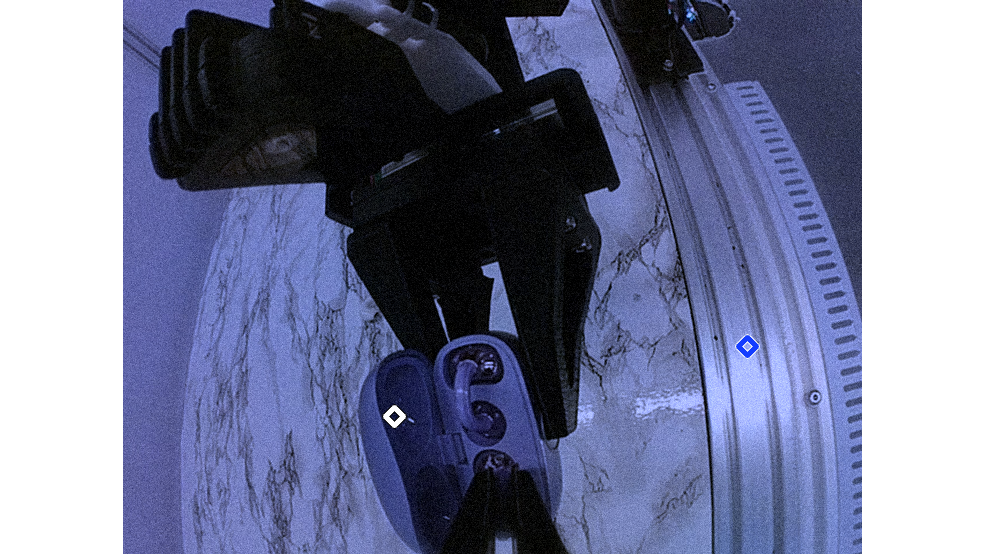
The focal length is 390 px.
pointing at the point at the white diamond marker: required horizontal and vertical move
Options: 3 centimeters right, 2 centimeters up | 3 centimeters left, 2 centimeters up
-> 3 centimeters left, 2 centimeters up
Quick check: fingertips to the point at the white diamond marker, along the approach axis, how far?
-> 1 centimeter
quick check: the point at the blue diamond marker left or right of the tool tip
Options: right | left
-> right
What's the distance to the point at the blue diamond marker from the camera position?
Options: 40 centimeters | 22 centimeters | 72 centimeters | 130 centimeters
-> 22 centimeters
